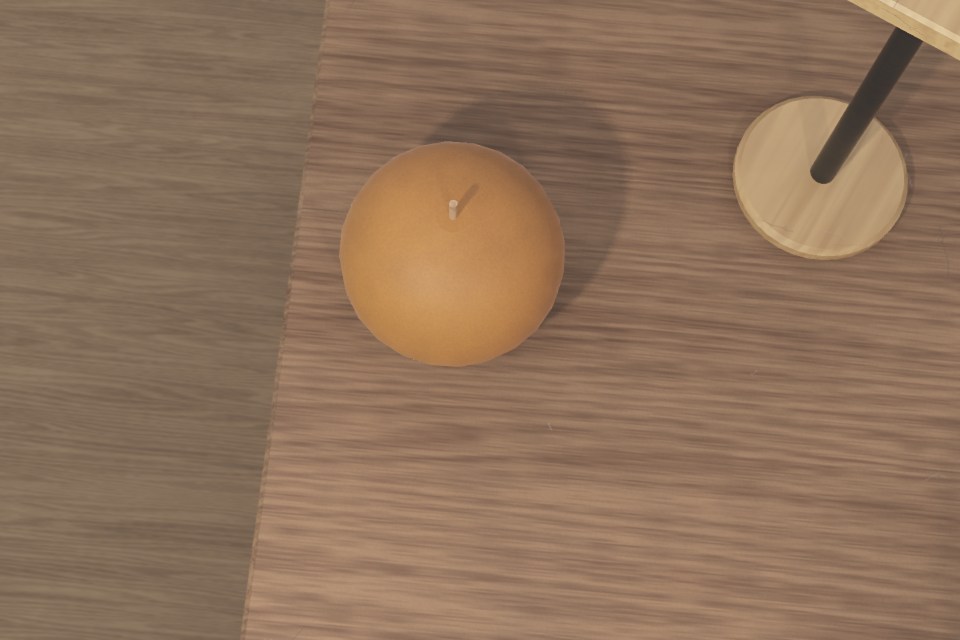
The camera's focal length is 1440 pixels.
How far away does the spot at x=220, y=505 sit from the point where this was shot? A rough figure will do. Reply in plain English.
=> The spot at x=220, y=505 appears at a camera distance of 113 centimeters.
How far away does the spot at x=113, y=385 sit from the point where this was shot? A rough figure will do. Reply in plain English.
=> The spot at x=113, y=385 appears at a camera distance of 116 centimeters.
How far away does the spot at x=667, y=163 sit from the point where this was shot? A rough figure will do. Reply in plain English.
=> The spot at x=667, y=163 appears at a camera distance of 52 centimeters.
